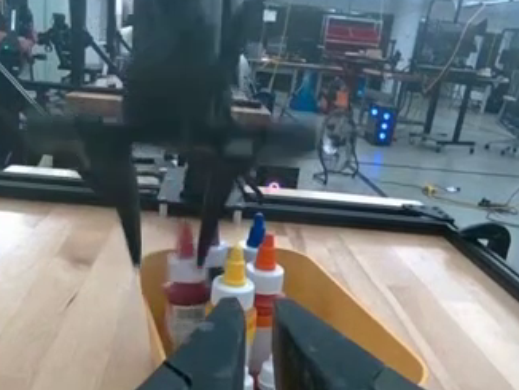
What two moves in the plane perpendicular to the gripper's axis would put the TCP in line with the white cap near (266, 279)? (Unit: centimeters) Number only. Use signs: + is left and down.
(-2.9, 7.9)

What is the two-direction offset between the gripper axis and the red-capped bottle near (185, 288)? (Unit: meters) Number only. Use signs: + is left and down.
(0.024, 0.098)

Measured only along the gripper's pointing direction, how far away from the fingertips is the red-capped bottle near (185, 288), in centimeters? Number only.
23.3

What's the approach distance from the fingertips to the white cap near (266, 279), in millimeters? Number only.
207

